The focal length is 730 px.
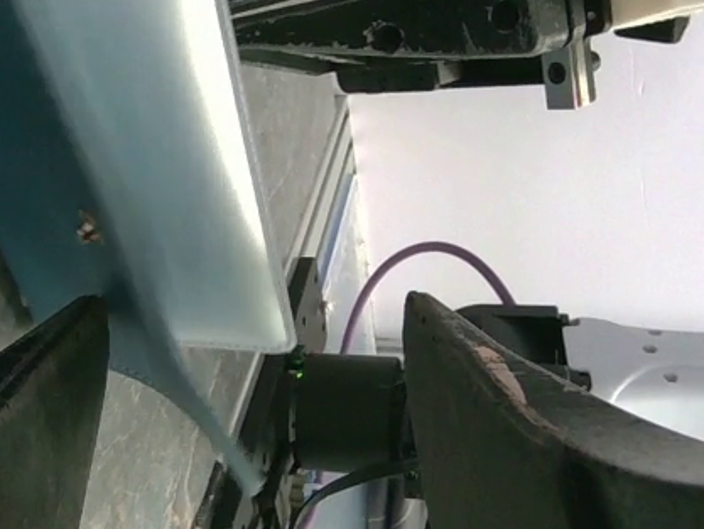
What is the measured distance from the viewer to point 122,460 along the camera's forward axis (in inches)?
9.11

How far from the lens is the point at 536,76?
215 mm

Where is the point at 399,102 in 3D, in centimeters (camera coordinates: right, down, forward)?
(3.8, -13.8, 62.2)

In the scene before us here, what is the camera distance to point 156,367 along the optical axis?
0.154m

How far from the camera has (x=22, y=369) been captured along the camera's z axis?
9.7 centimetres

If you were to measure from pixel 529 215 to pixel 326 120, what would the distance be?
0.223 m

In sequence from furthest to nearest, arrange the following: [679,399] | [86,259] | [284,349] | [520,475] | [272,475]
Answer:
[272,475] → [679,399] → [284,349] → [86,259] → [520,475]

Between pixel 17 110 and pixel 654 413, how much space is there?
0.997 feet

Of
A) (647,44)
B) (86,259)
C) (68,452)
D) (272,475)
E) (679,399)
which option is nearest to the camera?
(68,452)

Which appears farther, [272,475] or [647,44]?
[647,44]

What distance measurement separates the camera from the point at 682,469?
67 mm

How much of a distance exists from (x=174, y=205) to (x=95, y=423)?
0.144 ft

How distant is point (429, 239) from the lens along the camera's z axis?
0.702 metres

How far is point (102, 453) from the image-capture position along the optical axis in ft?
0.714

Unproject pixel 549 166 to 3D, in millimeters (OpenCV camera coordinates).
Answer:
(164, -83, 635)

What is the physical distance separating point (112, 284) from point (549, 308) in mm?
285

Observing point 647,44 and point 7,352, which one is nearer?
point 7,352

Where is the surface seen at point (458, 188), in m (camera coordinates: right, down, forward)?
(0.092, -0.068, 0.664)

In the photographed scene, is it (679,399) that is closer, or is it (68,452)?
(68,452)

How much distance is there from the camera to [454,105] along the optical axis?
2.018ft

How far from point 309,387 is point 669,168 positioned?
0.387 m

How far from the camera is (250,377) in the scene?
0.364 m

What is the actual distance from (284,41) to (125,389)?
0.122 m
